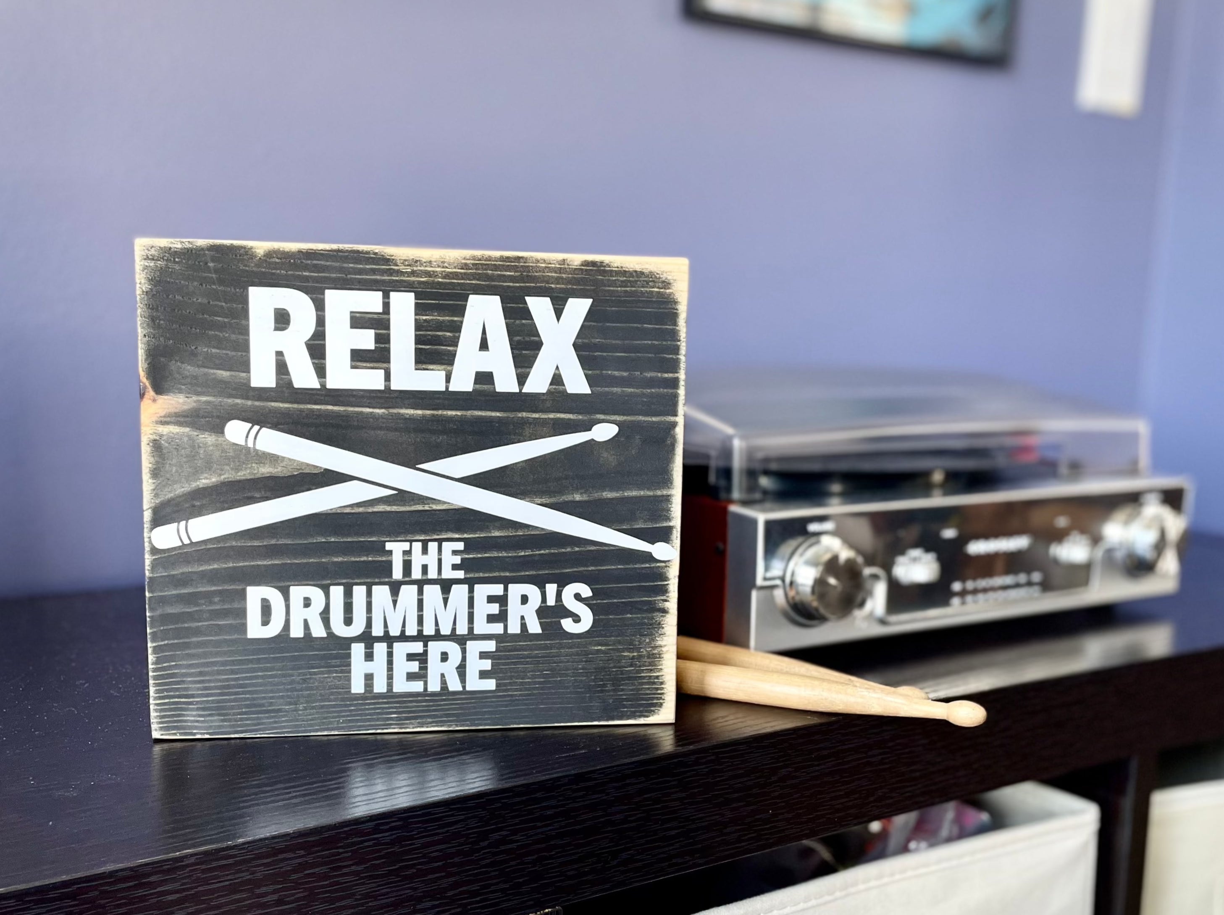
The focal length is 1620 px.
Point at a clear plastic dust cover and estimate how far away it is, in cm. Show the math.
Pixel: (890, 434)
Edges: (684, 430), (1147, 437)
Size in pixels = sqrt((1147 - 684)^2 + (437 - 430)^2) = 463 px
Real size: about 24.2 cm
Depth = focal length * real size / size in pixels = 1620 * 24.2 / 463 = 84.7 cm
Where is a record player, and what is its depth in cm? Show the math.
Pixel: (911, 505)
Edges: (683, 505), (1186, 505)
Size in pixels = 1186 - 683 = 503 px
Real size: about 24.8 cm
Depth = focal length * real size / size in pixels = 1620 * 24.8 / 503 = 79.9 cm
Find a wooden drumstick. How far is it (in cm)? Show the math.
Pixel: (815, 694)
Edges: (676, 675), (984, 717)
Size in pixels = sqrt((984 - 676)^2 + (717 - 675)^2) = 311 px
Real size: about 12.8 cm
Depth = focal length * real size / size in pixels = 1620 * 12.8 / 311 = 66.7 cm
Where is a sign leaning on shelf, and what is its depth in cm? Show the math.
Pixel: (405, 485)
Edges: (146, 480), (675, 495)
Size in pixels = sqrt((675 - 146)^2 + (495 - 480)^2) = 529 px
Real size: about 20.2 cm
Depth = focal length * real size / size in pixels = 1620 * 20.2 / 529 = 61.9 cm
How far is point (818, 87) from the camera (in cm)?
106.4
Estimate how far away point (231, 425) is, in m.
0.60
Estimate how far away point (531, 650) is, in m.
0.64
